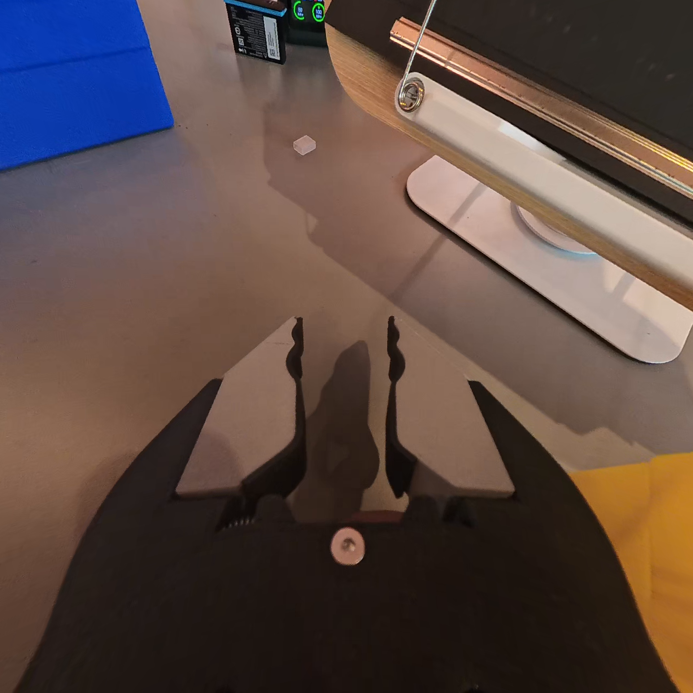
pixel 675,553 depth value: 9.3 centimetres.
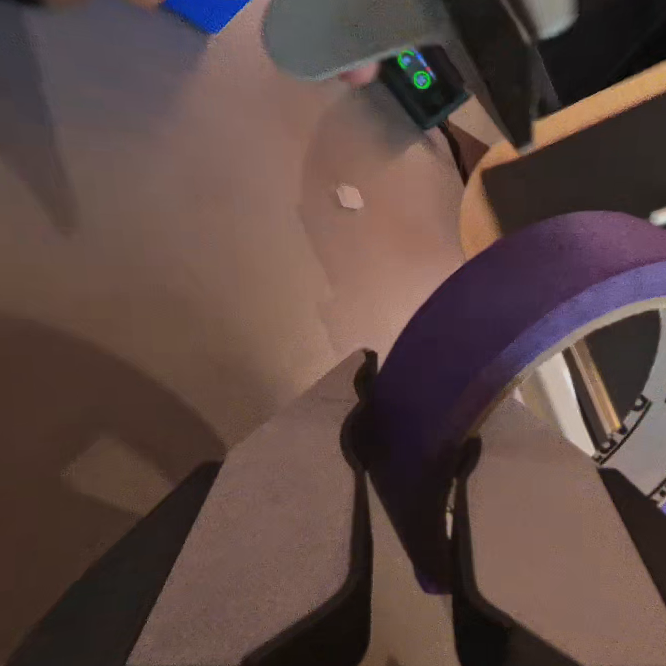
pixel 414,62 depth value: 45.2 centimetres.
